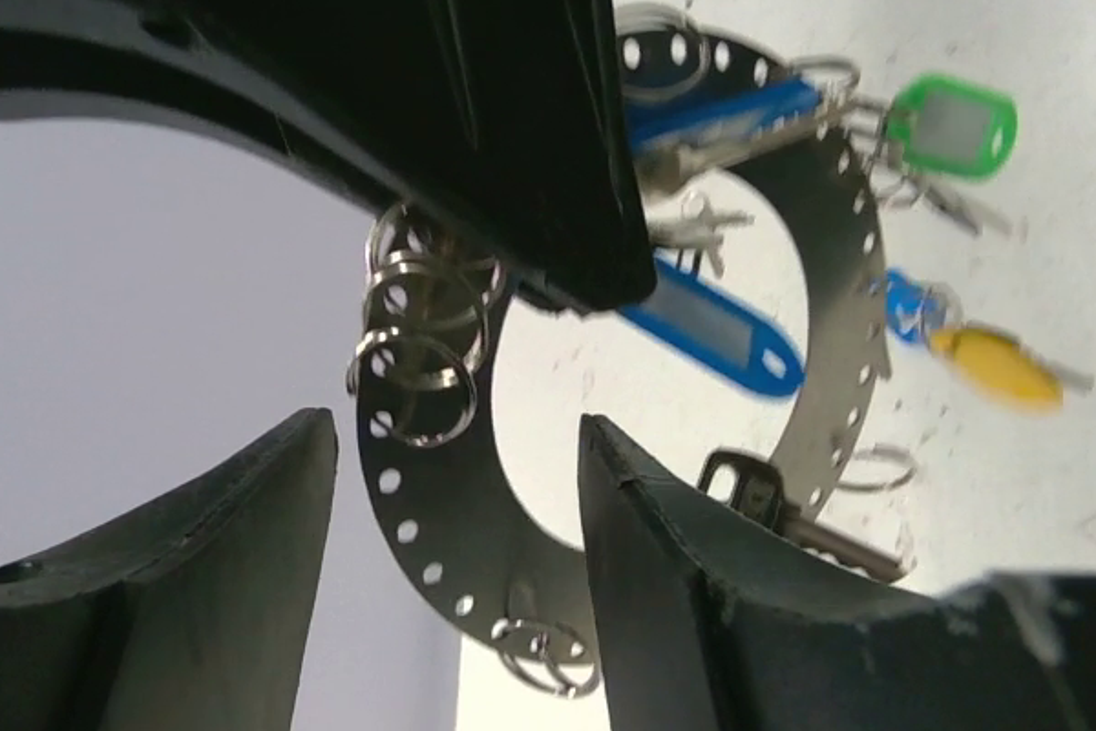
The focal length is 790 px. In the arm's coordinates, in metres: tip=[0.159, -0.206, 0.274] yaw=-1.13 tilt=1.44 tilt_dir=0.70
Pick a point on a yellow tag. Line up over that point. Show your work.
Yellow tag: at (989, 357)
Where the gripper would land: (758, 472)
Error right in the image ≈ -0.049 m, after correcting for the viewing angle (in raw pixels, the point is right of the landing spot)
Error up in the image ≈ 0.081 m
Image right, in the arm's axes = (cos(yaw), sin(yaw)) = (cos(-1.13), sin(-1.13)) = (0.427, -0.904)
Image up, in the arm's axes = (-sin(yaw), cos(yaw)) = (0.904, 0.427)
Move = error right · image right + error up · image up = -0.049 · (0.427, -0.904) + 0.081 · (0.904, 0.427) = (0.052, 0.079) m
Target = tip + move = (0.159, -0.206) + (0.052, 0.079) = (0.211, -0.127) m
Length of the move = √(0.052² + 0.079²) = 0.095 m
Already lined up (within 0.02 m)? 0.095 ≥ 0.02, so no
